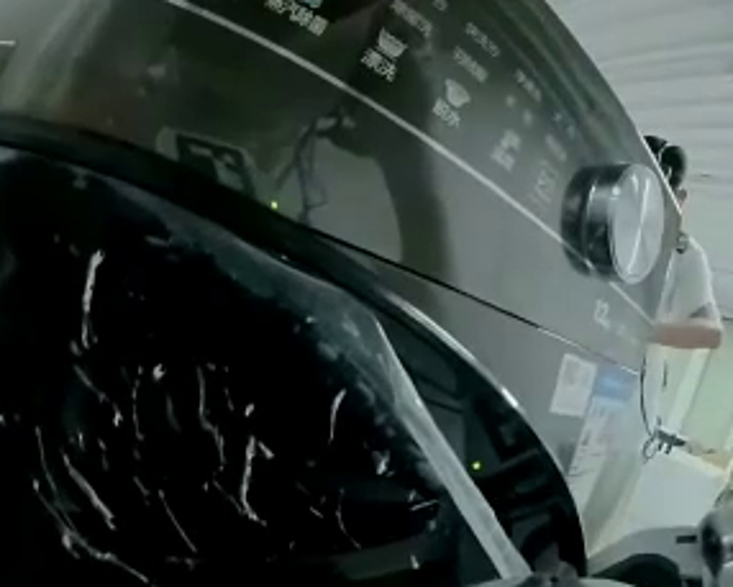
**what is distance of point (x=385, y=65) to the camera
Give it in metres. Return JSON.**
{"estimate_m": 0.124}

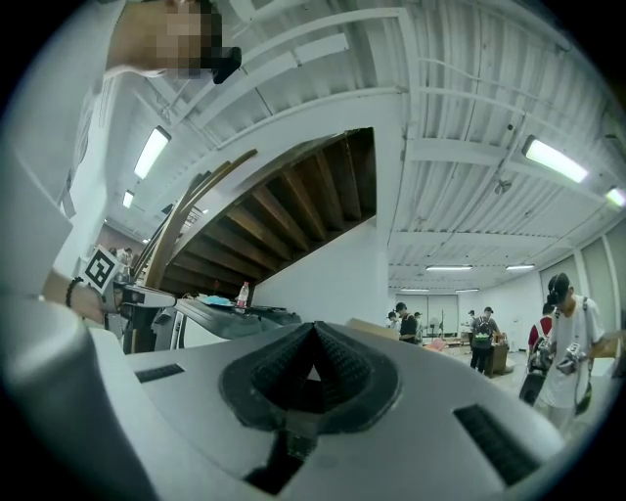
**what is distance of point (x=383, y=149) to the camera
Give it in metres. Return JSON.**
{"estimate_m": 0.958}

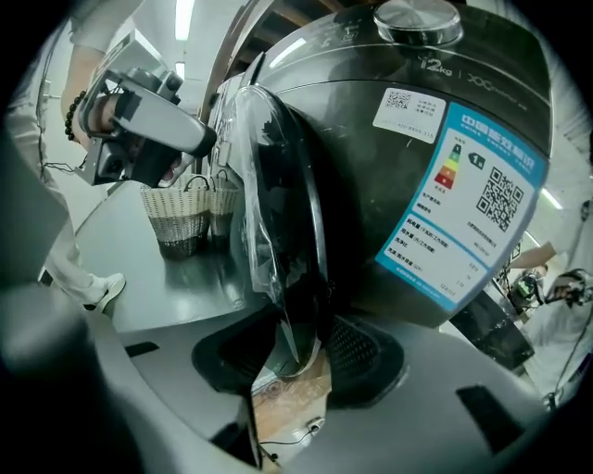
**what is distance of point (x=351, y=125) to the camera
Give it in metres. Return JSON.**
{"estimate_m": 0.082}

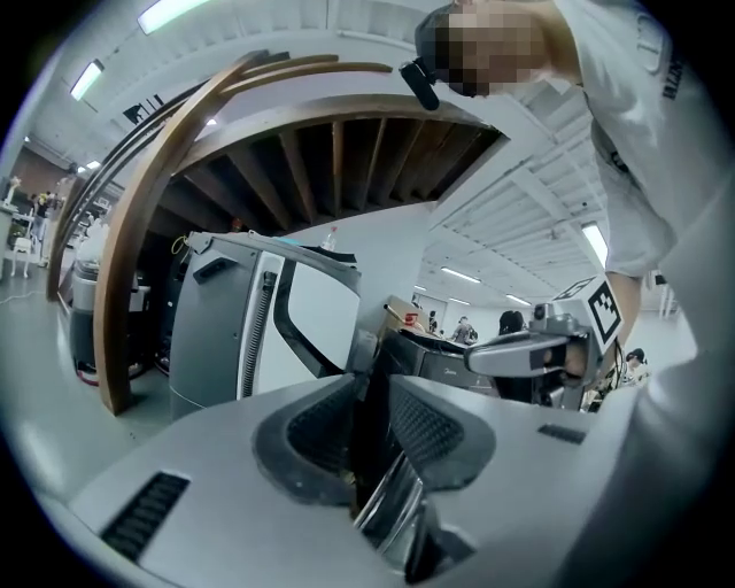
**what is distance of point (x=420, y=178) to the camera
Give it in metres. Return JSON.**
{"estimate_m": 1.628}

